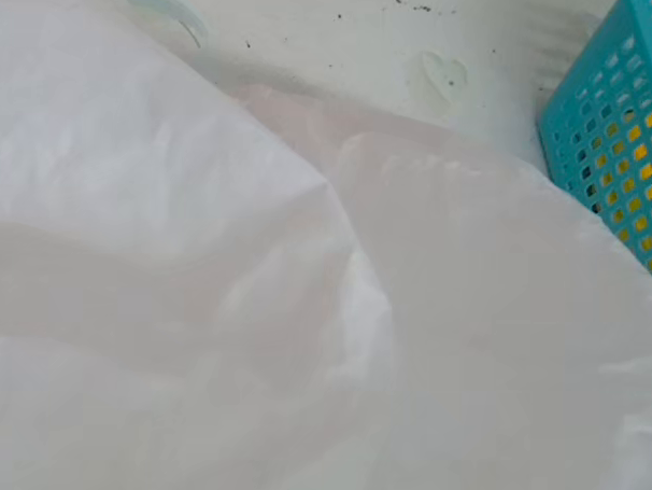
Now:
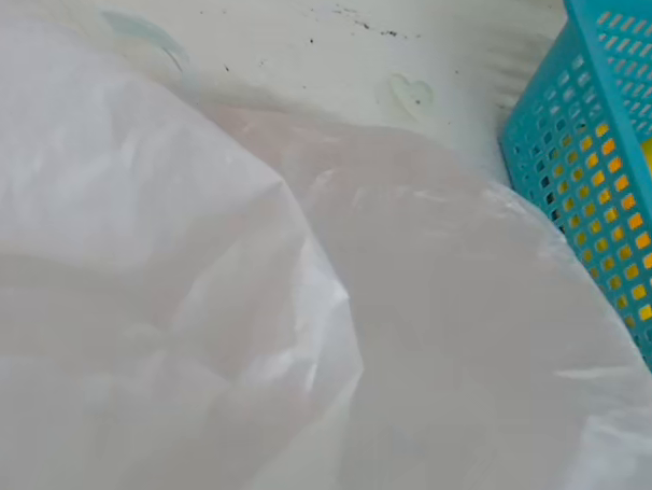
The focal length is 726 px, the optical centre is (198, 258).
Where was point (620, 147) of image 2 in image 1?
out of view
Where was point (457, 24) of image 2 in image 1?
out of view
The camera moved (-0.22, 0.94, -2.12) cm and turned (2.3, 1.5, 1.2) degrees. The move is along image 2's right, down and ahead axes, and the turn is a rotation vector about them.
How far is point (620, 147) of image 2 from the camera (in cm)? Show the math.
In image 1: out of view, so can't triangulate
Estimated depth ~ 38.8 cm
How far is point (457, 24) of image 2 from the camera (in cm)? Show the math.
In image 1: out of view, so can't triangulate
Estimated depth ~ 55.0 cm
